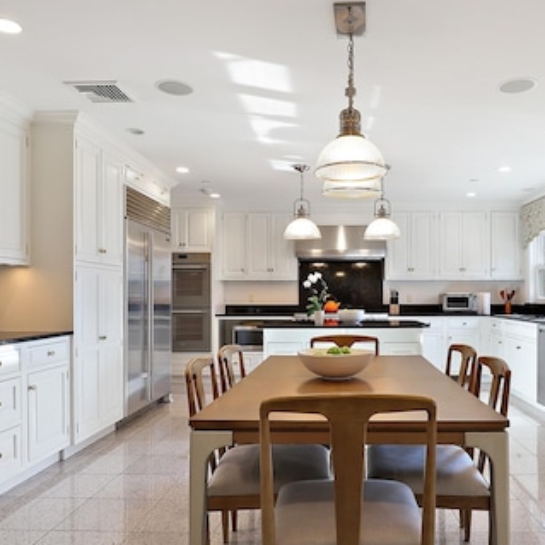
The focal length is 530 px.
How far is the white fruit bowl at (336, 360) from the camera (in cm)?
227.2
